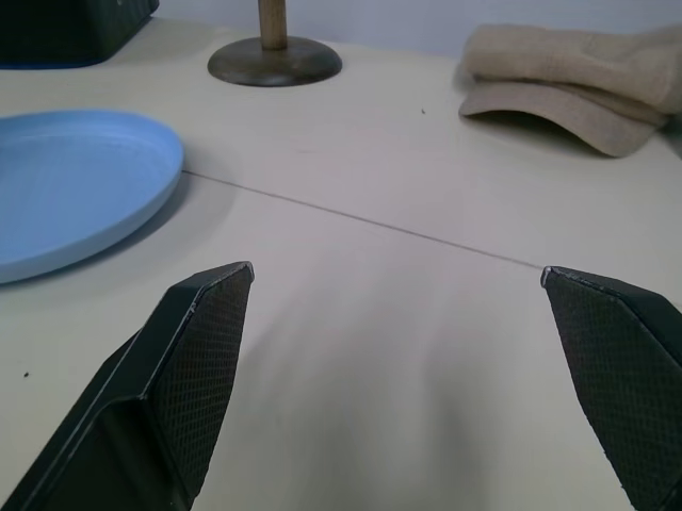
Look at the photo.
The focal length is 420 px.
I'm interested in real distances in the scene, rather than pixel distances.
- the point at (209, 347) → the point at (663, 465) length: 8 centimeters.
- the point at (209, 347) depth from viewpoint: 8 centimeters.
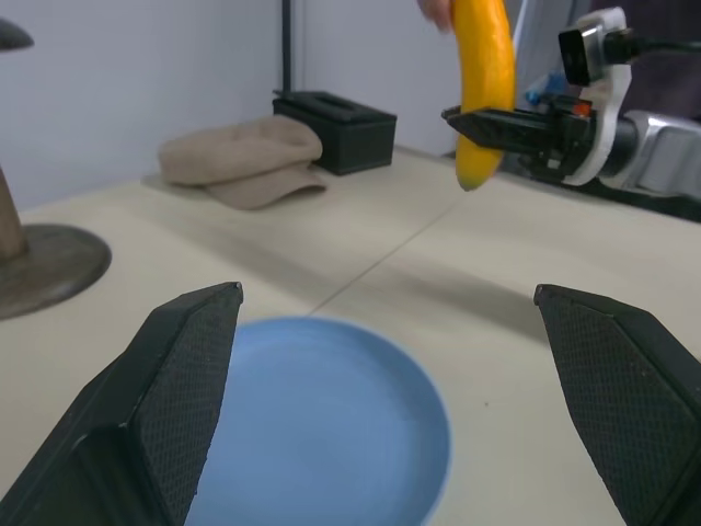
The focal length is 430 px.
- the point at (393, 258) → the point at (479, 271) length: 9 centimeters.
- the point at (191, 467) depth from viewpoint: 7 centimeters.
